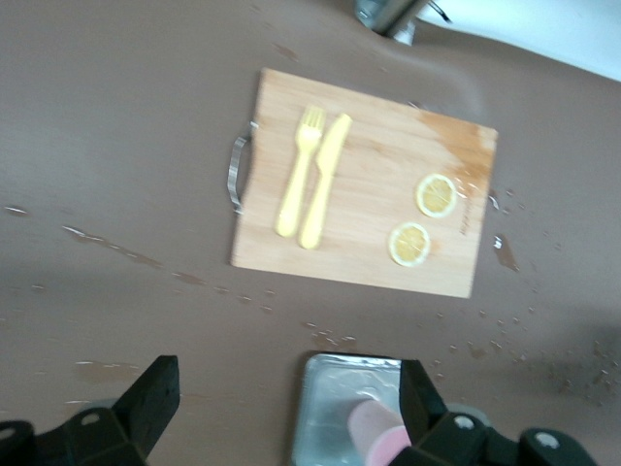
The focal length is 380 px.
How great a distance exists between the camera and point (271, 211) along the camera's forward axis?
458 mm

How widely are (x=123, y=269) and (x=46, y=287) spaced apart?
0.08 m

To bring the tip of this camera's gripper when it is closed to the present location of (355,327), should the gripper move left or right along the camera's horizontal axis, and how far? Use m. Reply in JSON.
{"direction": "right", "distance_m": 0.067}

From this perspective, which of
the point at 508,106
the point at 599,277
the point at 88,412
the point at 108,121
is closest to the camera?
the point at 88,412

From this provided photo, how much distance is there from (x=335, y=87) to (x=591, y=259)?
1.610 ft

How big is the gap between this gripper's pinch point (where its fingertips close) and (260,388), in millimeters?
350

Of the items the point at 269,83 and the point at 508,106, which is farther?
the point at 508,106

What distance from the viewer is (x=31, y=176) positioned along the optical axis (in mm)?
407

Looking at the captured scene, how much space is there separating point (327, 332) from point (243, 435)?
17.0 centimetres

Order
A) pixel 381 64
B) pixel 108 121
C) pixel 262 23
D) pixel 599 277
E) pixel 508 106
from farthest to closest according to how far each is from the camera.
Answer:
1. pixel 599 277
2. pixel 508 106
3. pixel 381 64
4. pixel 262 23
5. pixel 108 121

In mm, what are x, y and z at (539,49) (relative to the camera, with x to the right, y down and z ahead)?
(331, -275, 545)

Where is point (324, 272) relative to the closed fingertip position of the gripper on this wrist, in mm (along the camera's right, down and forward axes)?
(24, -18, 315)

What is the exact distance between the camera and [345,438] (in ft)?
1.55

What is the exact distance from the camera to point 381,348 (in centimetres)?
52.0

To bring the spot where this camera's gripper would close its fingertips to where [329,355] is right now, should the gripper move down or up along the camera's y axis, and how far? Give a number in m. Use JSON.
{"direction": "down", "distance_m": 0.089}

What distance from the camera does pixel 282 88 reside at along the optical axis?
45.8cm

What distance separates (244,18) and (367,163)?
230 millimetres

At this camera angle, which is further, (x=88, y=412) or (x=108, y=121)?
(x=108, y=121)

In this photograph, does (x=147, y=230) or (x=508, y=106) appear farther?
(x=508, y=106)

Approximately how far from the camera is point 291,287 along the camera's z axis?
0.48 m

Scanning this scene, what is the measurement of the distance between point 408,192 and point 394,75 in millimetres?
157

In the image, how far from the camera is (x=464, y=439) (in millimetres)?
98

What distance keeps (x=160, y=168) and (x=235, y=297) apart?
0.18 metres

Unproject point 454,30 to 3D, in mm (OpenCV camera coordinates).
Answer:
(195, -286, 516)

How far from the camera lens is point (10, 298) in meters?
0.41

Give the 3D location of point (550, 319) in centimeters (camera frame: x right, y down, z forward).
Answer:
(37.3, 13.0, 58.6)

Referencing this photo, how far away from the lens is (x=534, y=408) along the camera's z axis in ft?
1.93
